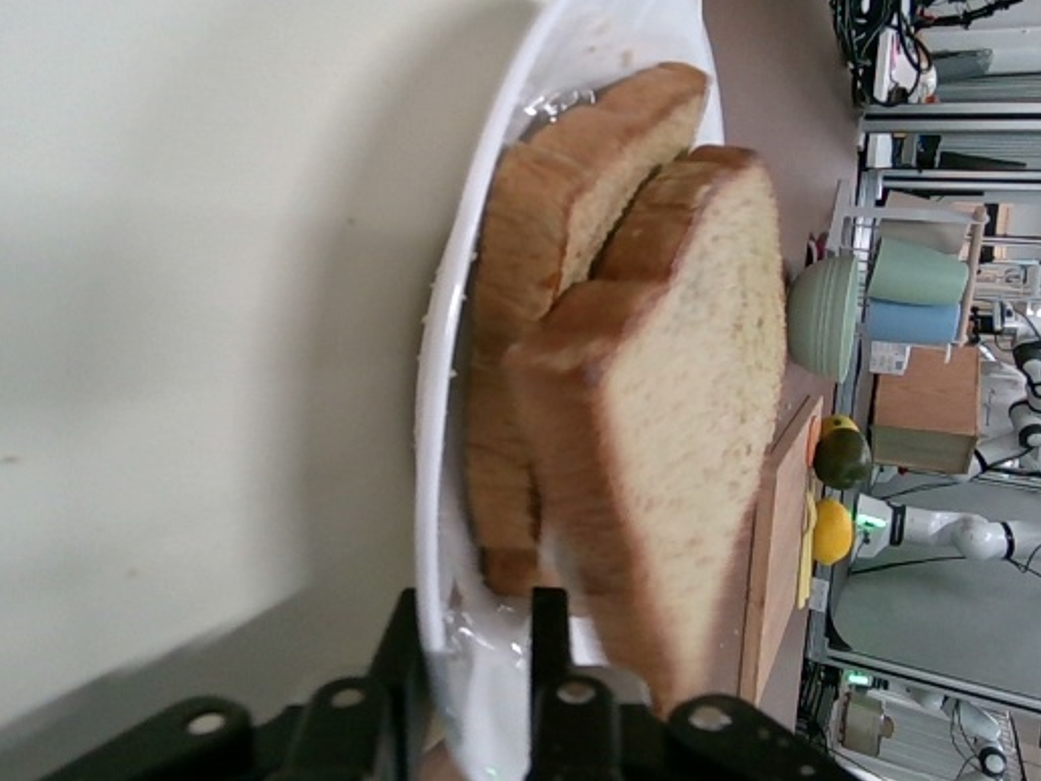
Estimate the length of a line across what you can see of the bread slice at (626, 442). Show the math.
Actual span ≈ 11.4 cm
Opposite edges: (586, 600), (700, 152)
Apparent span = √((700 - 586)² + (600 - 152)²) = 462 px
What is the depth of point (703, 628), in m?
0.21
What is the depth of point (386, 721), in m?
0.11
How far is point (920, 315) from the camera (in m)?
1.01
